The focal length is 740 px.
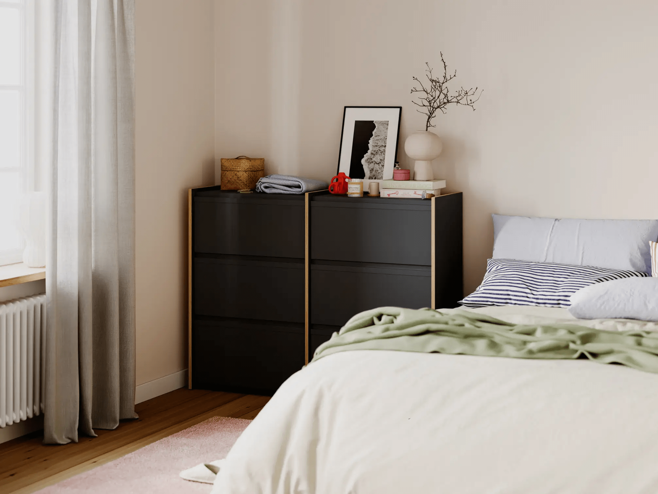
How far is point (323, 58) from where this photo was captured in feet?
13.2

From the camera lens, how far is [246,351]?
12.7ft

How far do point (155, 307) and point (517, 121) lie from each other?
2081 millimetres

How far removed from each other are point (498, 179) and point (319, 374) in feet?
6.41

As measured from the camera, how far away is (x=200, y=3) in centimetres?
409

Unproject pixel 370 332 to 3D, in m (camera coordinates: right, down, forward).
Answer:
(0.13, 0.27, 2.35)

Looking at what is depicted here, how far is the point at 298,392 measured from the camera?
2088mm

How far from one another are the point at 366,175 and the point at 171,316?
1.30 m

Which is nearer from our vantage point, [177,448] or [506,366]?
[506,366]

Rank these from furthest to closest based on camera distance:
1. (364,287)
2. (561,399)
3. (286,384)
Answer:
(364,287)
(286,384)
(561,399)

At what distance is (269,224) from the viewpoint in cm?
379

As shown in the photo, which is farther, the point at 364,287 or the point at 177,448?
the point at 364,287

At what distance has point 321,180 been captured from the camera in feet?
13.4

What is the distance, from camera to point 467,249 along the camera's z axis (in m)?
3.82

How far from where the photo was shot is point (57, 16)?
304 cm

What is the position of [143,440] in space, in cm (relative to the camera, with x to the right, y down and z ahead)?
(-81, 84, 321)

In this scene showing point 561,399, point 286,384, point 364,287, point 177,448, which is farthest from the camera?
point 364,287

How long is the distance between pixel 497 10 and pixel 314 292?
167cm

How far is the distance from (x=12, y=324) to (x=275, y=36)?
211 centimetres

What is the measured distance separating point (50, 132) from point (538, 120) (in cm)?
225

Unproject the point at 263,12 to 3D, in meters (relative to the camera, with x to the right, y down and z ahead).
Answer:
(-0.37, -1.32, 4.14)

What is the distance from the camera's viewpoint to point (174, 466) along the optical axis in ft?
9.38

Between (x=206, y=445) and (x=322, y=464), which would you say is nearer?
(x=322, y=464)
